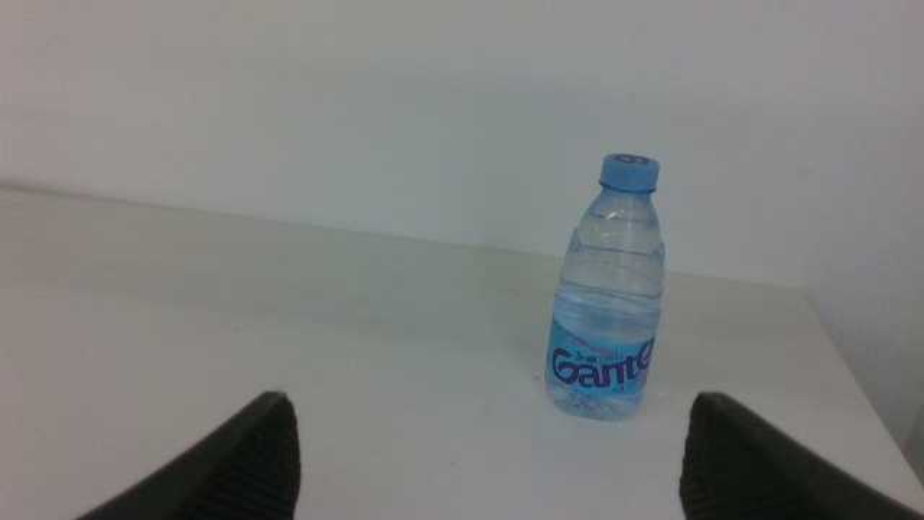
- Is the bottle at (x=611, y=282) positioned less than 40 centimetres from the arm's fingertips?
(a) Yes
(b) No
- (a)
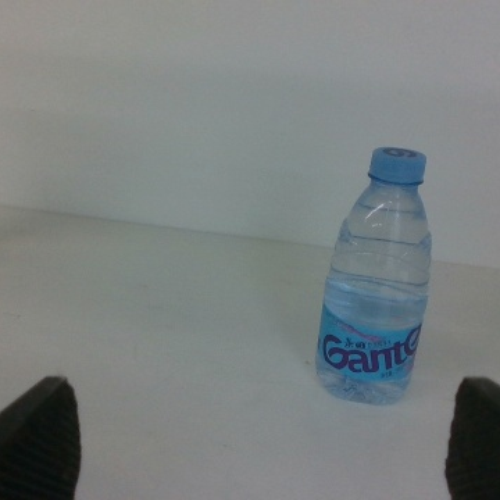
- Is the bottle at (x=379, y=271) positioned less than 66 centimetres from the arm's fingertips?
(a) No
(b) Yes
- (b)
